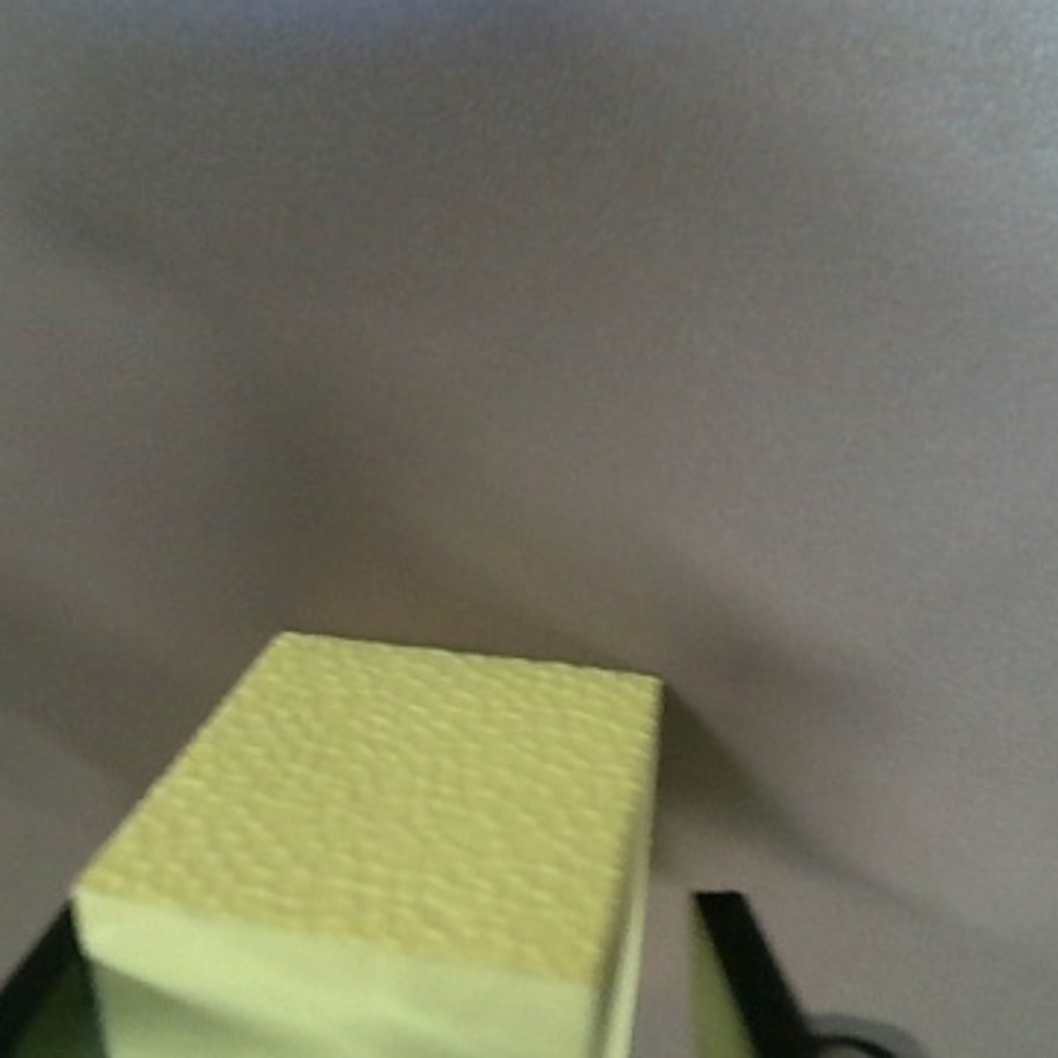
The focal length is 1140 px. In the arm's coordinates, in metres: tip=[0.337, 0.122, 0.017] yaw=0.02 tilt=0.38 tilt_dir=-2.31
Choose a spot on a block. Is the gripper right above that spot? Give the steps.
Block: pixel (377, 977)
Going straight down, the gripper lands at: (410, 924)
Error right in the picture ≈ 0.011 m, after correcting for the viewing angle (in raw pixels, the point is left of the landing spot)
Error up in the picture ≈ 0.028 m, after correcting for the viewing angle (in raw pixels, the point is below the landing spot)
Picture right, in the arm's axes = (cos(yaw), sin(yaw)) = (cos(0.02), sin(0.02)) = (1.000, 0.020)
Picture up, in the arm's axes = (-sin(yaw), cos(yaw)) = (-0.020, 1.000)
Move = error right · picture right + error up · picture up = 0.011 · (1.000, 0.020) + 0.028 · (-0.020, 1.000) = (0.010, 0.028) m
Goal = tip + move = (0.337, 0.122) + (0.010, 0.028) = (0.347, 0.150) m
Length of the move = √(0.010² + 0.028²) = 0.030 m
Lined up (within 0.02 m)? 0.030 ≥ 0.02, so no
